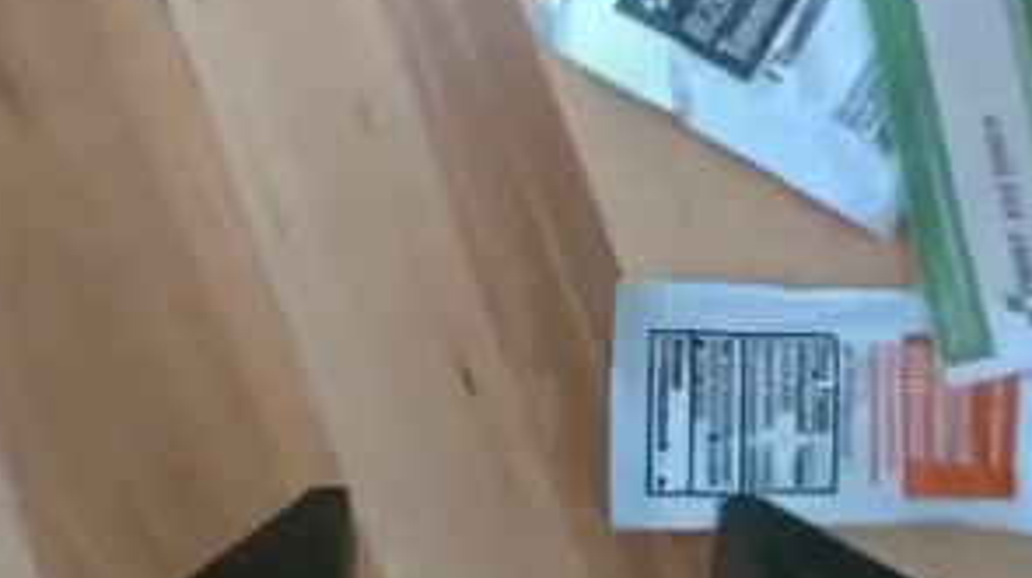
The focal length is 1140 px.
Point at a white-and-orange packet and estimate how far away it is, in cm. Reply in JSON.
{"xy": [848, 408], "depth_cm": 15.2}
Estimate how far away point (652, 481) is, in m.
0.154
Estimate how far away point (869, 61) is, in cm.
15.2
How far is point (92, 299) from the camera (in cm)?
15.9
